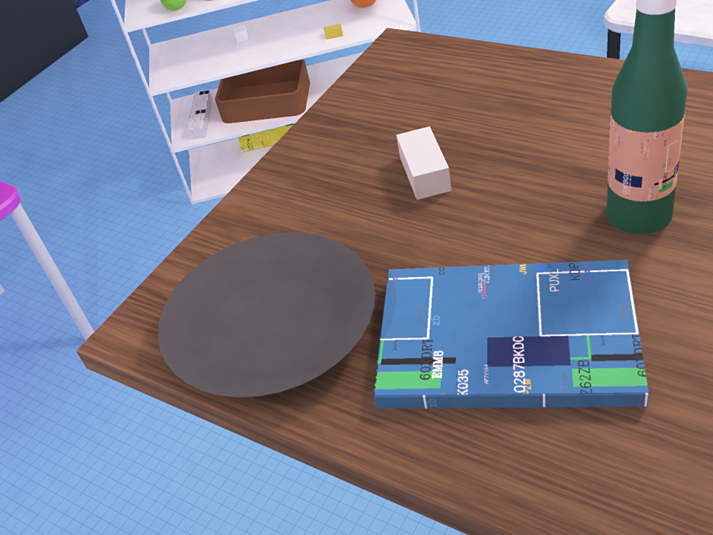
Q1. What depth does the camera see the plate at x=266, y=314 at? Don't use digits.
A1. seven hundred eighty-five millimetres

Q2. From the camera's point of view, is the block at x=423, y=163 more than 1100 millimetres away? Yes or no?
A2. no

Q3. depth of the bottle at x=647, y=124
Don't use digits.
A3. six hundred ninety-nine millimetres

Q4. Can you tell how far the book at x=511, y=337 is from the camera? Don't use digits.
A4. seven hundred millimetres

Q5. Please tell me the depth of the surface at x=599, y=290 as seen from the camera. Don't use digits.
A5. seven hundred twenty millimetres

